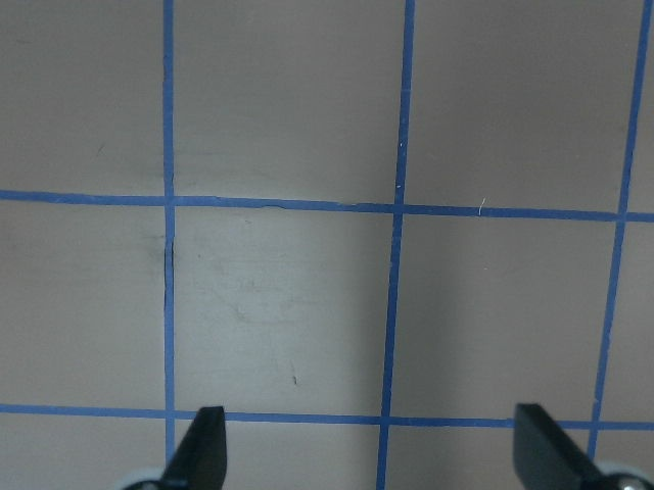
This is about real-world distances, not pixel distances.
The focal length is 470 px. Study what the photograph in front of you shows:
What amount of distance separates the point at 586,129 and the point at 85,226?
0.534 m

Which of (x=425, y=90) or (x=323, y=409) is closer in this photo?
(x=425, y=90)

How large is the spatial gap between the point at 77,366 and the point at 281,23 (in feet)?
1.395

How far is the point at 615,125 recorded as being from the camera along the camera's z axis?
1.616ft

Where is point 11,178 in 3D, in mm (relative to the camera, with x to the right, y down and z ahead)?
(-332, -69, 488)

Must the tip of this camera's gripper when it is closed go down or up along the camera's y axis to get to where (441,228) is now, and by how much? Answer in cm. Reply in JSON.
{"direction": "up", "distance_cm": 7.6}

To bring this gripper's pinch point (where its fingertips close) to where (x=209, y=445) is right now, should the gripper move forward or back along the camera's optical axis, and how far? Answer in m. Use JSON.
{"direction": "back", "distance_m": 0.033}

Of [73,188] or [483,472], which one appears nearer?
[73,188]

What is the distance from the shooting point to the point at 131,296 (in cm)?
50.8

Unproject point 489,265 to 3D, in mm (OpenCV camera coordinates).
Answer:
(171, 24, 510)

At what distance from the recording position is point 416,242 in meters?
0.506

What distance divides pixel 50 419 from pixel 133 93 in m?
0.369

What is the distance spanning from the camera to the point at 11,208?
1.616 feet

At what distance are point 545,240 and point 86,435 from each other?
21.65 inches

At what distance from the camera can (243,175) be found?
493mm

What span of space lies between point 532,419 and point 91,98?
1.637ft

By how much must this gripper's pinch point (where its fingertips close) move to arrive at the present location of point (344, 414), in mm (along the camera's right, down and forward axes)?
(3, 134, 370)

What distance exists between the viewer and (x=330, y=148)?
1.610 ft

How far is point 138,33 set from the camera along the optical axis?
47.2 centimetres

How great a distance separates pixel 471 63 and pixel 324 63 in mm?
150

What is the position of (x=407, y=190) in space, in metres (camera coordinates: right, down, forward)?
(0.080, -0.057, 0.498)

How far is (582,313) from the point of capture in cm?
51.9

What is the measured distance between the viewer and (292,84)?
1.579 ft

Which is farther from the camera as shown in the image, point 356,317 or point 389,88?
point 356,317

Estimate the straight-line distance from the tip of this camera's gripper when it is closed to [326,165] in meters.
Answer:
0.361
